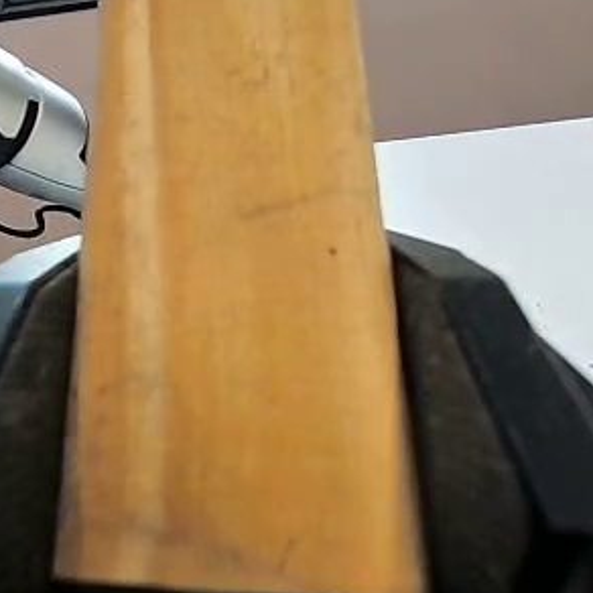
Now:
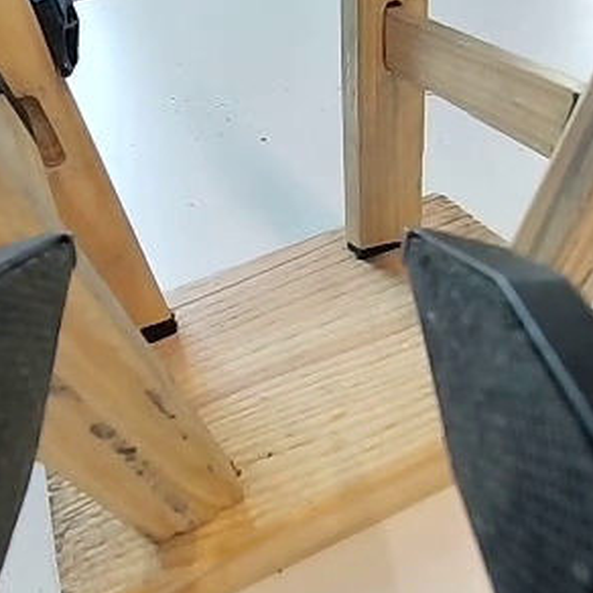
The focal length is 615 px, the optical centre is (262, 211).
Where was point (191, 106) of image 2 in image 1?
hidden
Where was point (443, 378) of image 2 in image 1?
on the gripper
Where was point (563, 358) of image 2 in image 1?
on the gripper
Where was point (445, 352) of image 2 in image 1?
on the gripper
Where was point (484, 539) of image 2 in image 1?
on the gripper
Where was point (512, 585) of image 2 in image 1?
on the gripper
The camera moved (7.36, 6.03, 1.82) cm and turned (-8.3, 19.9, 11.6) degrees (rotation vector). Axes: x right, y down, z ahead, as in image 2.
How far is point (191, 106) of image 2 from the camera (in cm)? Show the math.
Same point in image 1: hidden, so can't triangulate
Estimated depth ≈ 52.6 cm
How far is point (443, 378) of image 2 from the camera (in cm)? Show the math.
Same point in image 1: it moves with the camera, so can't triangulate
Estimated depth ≈ 8.9 cm
